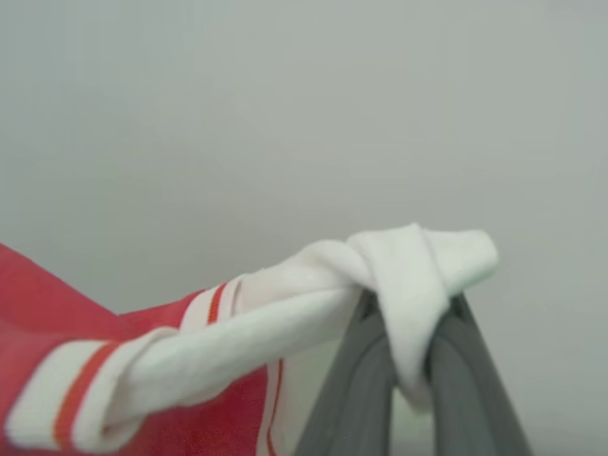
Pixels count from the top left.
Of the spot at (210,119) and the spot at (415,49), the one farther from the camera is the spot at (210,119).
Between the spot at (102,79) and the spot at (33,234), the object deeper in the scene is the spot at (33,234).
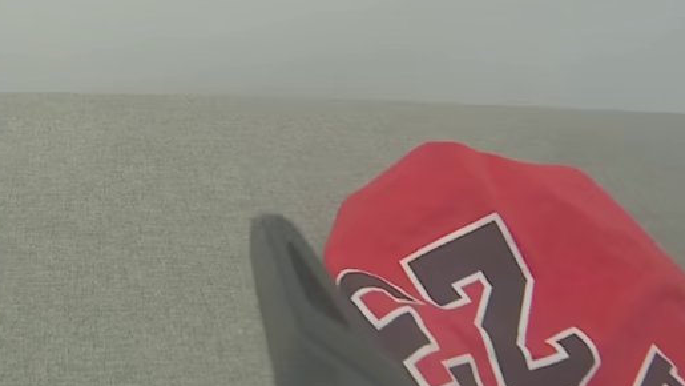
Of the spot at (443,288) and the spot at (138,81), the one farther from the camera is the spot at (138,81).
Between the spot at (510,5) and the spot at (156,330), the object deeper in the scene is the spot at (510,5).
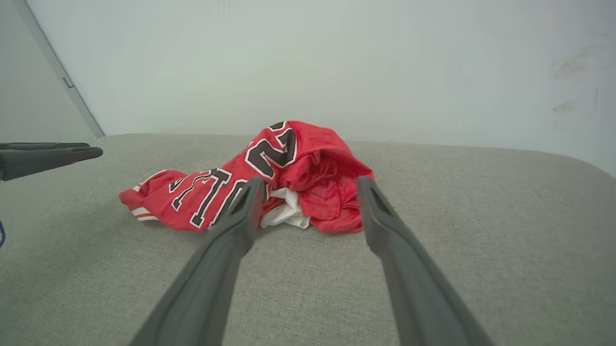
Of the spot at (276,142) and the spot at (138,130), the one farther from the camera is the spot at (138,130).
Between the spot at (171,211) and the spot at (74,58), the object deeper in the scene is the spot at (74,58).
